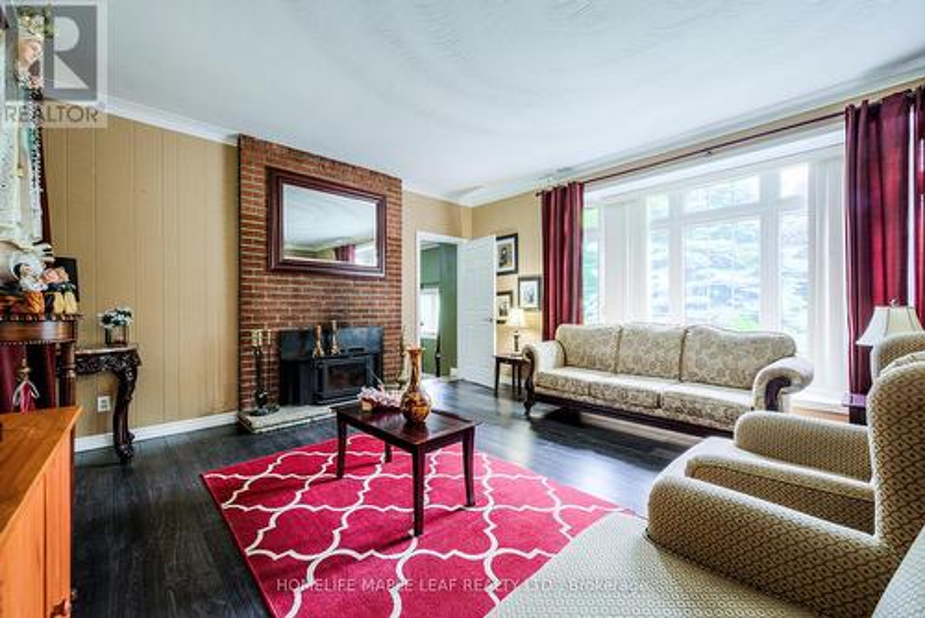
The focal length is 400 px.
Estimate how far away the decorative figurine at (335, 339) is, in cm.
407.8
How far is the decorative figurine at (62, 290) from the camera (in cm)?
161.7
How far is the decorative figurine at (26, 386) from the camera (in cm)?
165.0
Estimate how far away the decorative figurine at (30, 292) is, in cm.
148.2
